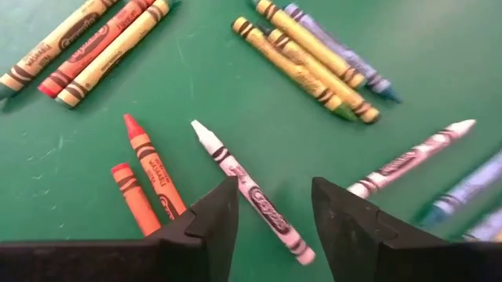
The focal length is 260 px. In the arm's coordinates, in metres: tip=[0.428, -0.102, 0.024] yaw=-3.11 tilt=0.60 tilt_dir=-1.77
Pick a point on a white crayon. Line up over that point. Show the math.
White crayon: pixel (285, 231)
Going straight down, the gripper lands at: (265, 190)
Error right in the picture: about 0.008 m
Error up in the picture: about -0.021 m
Picture right, in the arm's axes = (cos(yaw), sin(yaw)) = (cos(-3.11), sin(-3.11)) = (-1.000, -0.032)
Picture up, in the arm's axes = (-sin(yaw), cos(yaw)) = (0.032, -1.000)
Move = error right * picture right + error up * picture up = 0.008 * (-1.000, -0.032) + (-0.021) * (0.032, -1.000) = (-0.009, 0.021) m
Target = tip + move = (0.428, -0.102) + (-0.009, 0.021) = (0.419, -0.081) m
Length of the move = sqrt((-0.009)^2 + 0.021^2) = 0.023 m
Already lined up (within 0.02 m)? 0.023 >= 0.02, so no
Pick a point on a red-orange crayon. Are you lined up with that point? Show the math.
Red-orange crayon: pixel (131, 190)
Going straight down, the gripper lands at: (265, 190)
Error right in the picture: about -0.066 m
Error up in the picture: about -0.001 m
Picture right, in the arm's axes = (cos(yaw), sin(yaw)) = (cos(-3.11), sin(-3.11)) = (-1.000, -0.032)
Picture up, in the arm's axes = (-sin(yaw), cos(yaw)) = (0.032, -1.000)
Move = error right * picture right + error up * picture up = -0.066 * (-1.000, -0.032) + (-0.001) * (0.032, -1.000) = (0.066, 0.003) m
Target = tip + move = (0.428, -0.102) + (0.066, 0.003) = (0.494, -0.099) m
Length of the move = sqrt(0.066^2 + 0.003^2) = 0.066 m
Lined up (within 0.02 m)? 0.066 >= 0.02, so no
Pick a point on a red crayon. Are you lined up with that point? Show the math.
Red crayon: pixel (55, 83)
Going straight down, the gripper lands at: (265, 190)
Error right in the picture: about -0.108 m
Error up in the picture: about 0.052 m
Picture right, in the arm's axes = (cos(yaw), sin(yaw)) = (cos(-3.11), sin(-3.11)) = (-1.000, -0.032)
Picture up, in the arm's axes = (-sin(yaw), cos(yaw)) = (0.032, -1.000)
Move = error right * picture right + error up * picture up = -0.108 * (-1.000, -0.032) + 0.052 * (0.032, -1.000) = (0.110, -0.049) m
Target = tip + move = (0.428, -0.102) + (0.110, -0.049) = (0.538, -0.151) m
Length of the move = sqrt(0.110^2 + (-0.049)^2) = 0.120 m
Lined up (within 0.02 m)? 0.120 >= 0.02, so no
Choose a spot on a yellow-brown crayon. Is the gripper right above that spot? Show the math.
Yellow-brown crayon: pixel (81, 19)
Going straight down, the gripper lands at: (265, 190)
Error right in the picture: about -0.102 m
Error up in the picture: about 0.091 m
Picture right, in the arm's axes = (cos(yaw), sin(yaw)) = (cos(-3.11), sin(-3.11)) = (-1.000, -0.032)
Picture up, in the arm's axes = (-sin(yaw), cos(yaw)) = (0.032, -1.000)
Move = error right * picture right + error up * picture up = -0.102 * (-1.000, -0.032) + 0.091 * (0.032, -1.000) = (0.105, -0.088) m
Target = tip + move = (0.428, -0.102) + (0.105, -0.088) = (0.533, -0.190) m
Length of the move = sqrt(0.105^2 + (-0.088)^2) = 0.137 m
Lined up (within 0.02 m)? 0.137 >= 0.02, so no
